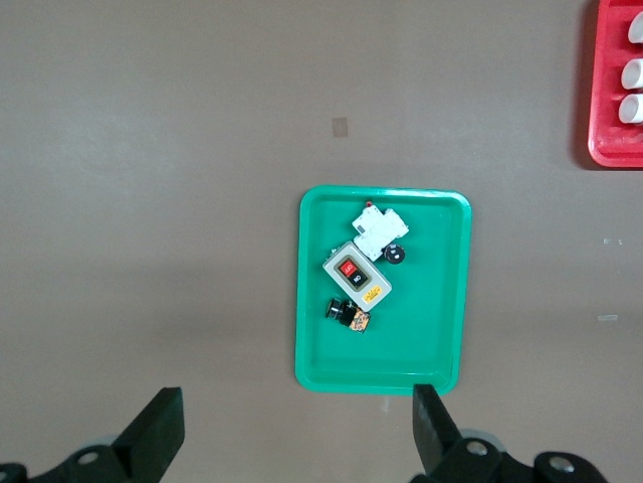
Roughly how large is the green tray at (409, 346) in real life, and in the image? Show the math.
Actual size ≈ 32.6 cm
Edge pixels: (378, 392), (386, 188)
Apparent size = √((386 - 378)² + (392 - 188)²) = 204 px
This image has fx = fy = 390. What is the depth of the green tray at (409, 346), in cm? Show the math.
Distance = focal length · actual size / apparent size = 390 · 32.6 / 204 = 62.3 cm
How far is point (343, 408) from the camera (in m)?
0.662
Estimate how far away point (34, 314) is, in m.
0.647
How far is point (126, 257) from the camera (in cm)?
63.3
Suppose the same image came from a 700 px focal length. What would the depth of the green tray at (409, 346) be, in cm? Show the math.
Distance = focal length · actual size / apparent size = 700 · 32.6 / 204 = 111.9 cm
